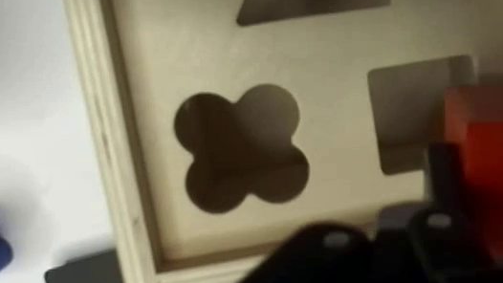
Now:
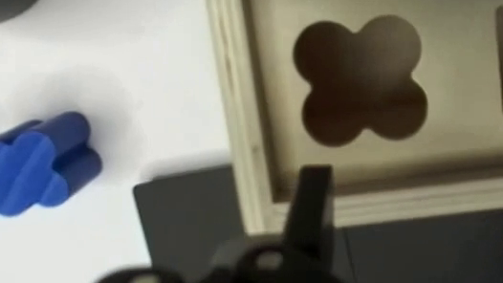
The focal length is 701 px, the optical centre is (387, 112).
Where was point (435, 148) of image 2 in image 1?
[317, 209]
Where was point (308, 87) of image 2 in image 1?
[190, 157]
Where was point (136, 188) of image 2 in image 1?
[48, 274]
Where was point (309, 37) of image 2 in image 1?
[189, 109]
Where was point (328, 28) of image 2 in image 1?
[207, 99]
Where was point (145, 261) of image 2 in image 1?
out of view
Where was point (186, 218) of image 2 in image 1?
out of view
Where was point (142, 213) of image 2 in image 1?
out of view
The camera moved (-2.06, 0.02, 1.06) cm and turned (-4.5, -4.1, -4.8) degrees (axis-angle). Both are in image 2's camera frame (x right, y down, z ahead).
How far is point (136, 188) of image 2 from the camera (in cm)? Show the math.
Same point in image 1: (48, 274)
Lens distortion: small
With the camera's turn undone = (48, 274) rotated by (4.5, 4.1, 4.8) degrees = (102, 187)
Disparity in x = 102 - 136 = -34 px
Pixels from centre = 102 - 387 = -285 px
Depth = (focal length * move right - pixels from centre * move ahead) / disparity = (701 * (-2.06) - (-285) * 1.06) / (-34) = (-1444.06 - (-302.1)) / (-34) = -1141.96 / (-34) = 33.6 cm
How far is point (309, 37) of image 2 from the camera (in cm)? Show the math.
Same point in image 1: (189, 109)
Lens distortion: small
With the camera's turn undone = (189, 109) rotated by (4.5, 4.1, 4.8) degrees = (245, 40)
Disparity in x = 245 - 309 = -64 px
Pixels from centre = 245 - 387 = -142 px
Depth = (focal length * move right - pixels from centre * move ahead) / disparity = (701 * (-2.06) - (-142) * 1.06) / (-64) = (-1444.06 - (-150.52)) / (-64) = -1293.54 / (-64) = 20.2 cm
